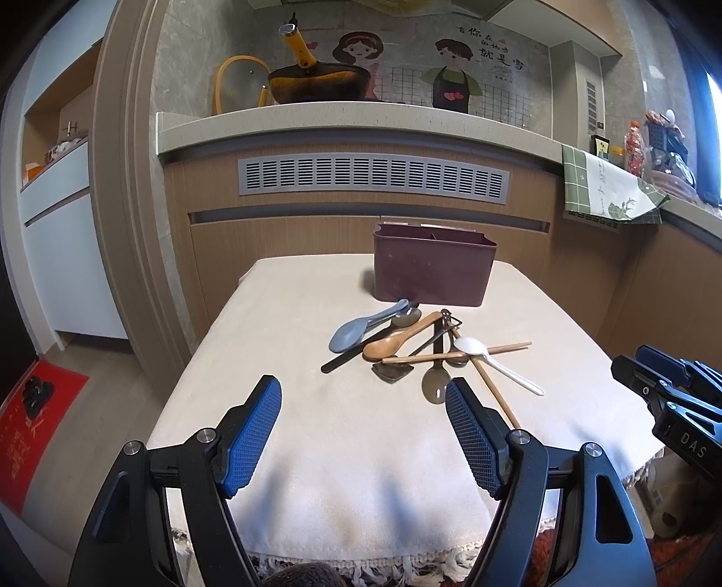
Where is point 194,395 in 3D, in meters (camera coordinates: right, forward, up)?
(-0.178, 0.245, -0.096)

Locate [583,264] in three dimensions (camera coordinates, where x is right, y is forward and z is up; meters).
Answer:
(0.660, 0.627, 0.121)

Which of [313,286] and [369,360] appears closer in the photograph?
[369,360]

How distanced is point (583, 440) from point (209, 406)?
38.5 cm

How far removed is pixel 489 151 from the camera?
0.494 meters

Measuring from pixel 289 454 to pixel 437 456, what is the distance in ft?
0.406

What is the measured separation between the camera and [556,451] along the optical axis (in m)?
0.064

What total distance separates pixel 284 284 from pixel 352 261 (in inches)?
6.30

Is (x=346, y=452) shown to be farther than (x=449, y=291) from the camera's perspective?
No

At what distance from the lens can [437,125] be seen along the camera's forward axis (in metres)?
0.448

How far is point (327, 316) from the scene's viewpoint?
1.276 ft

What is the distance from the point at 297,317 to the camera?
38.4 cm

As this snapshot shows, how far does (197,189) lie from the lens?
50.3 centimetres

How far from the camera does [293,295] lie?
440 mm

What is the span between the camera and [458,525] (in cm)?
14.5

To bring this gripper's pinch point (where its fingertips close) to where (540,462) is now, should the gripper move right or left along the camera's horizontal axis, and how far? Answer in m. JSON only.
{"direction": "right", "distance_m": 0.051}

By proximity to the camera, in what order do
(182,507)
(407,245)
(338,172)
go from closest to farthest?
(182,507) → (407,245) → (338,172)

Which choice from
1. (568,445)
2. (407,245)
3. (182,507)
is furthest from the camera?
(407,245)

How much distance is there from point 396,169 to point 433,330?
346 millimetres

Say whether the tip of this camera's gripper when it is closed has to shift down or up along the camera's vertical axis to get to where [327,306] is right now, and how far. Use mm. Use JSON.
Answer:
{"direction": "up", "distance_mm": 33}

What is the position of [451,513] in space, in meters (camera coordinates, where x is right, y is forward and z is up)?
(0.066, 0.155, -0.154)

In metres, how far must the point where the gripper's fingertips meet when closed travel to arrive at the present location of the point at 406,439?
0.127

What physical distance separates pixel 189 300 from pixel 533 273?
0.917 m

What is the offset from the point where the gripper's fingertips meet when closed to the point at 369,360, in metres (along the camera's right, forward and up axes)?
(0.009, 0.181, -0.027)

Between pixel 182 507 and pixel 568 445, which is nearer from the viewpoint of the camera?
pixel 182 507

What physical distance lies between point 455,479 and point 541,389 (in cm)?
16.1

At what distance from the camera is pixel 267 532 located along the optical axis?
0.452 feet
